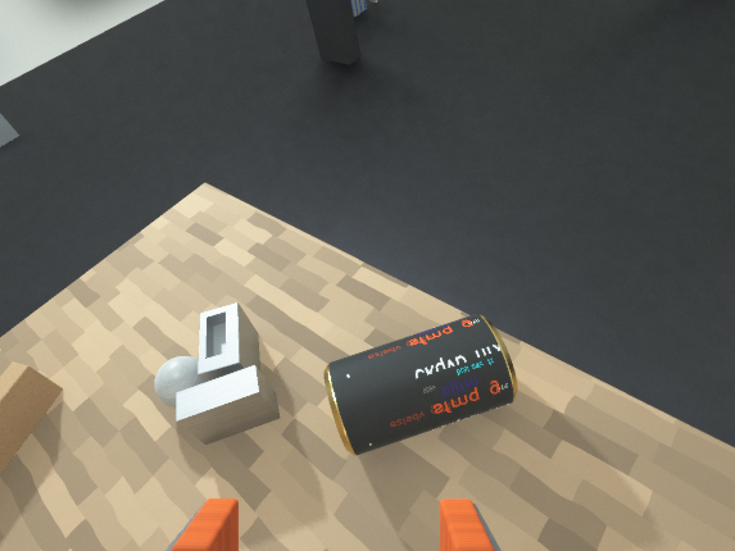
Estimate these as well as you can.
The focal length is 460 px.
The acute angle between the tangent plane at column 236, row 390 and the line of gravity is 90°.
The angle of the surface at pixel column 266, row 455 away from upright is 90°.
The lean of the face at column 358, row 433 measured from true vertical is 29°.
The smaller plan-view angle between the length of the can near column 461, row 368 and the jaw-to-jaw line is 15°.
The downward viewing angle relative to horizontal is 49°.
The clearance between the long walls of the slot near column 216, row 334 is 17 mm.
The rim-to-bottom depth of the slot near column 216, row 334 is 14 mm.
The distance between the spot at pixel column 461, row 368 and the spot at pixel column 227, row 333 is 188 mm.
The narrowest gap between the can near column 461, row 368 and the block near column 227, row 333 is 67 mm.
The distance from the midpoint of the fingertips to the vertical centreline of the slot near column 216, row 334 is 219 mm.
